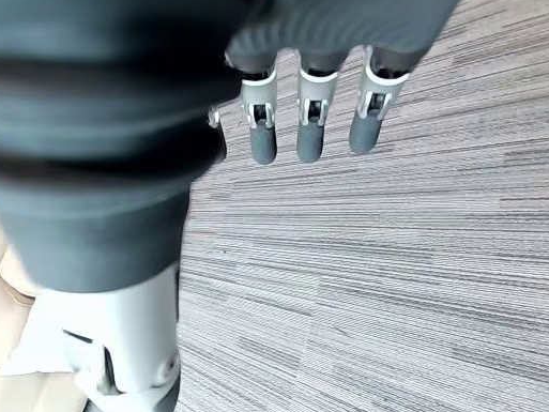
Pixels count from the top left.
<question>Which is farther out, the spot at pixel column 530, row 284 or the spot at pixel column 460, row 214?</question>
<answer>The spot at pixel column 460, row 214 is farther.</answer>
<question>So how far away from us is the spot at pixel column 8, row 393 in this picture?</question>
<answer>It's 92.8 cm away.</answer>
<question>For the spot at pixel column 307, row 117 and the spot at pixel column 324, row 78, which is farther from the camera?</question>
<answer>Looks like the spot at pixel column 307, row 117.</answer>
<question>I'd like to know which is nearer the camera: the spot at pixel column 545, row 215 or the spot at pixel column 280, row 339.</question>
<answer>The spot at pixel column 545, row 215 is the nearer one.</answer>
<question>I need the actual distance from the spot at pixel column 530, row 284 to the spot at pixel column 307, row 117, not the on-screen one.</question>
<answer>Around 56.9 cm.</answer>
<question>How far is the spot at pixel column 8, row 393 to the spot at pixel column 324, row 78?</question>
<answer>My estimate is 130.5 cm.</answer>
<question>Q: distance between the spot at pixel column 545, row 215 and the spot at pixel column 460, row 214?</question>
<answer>It comes to 11.8 cm.</answer>
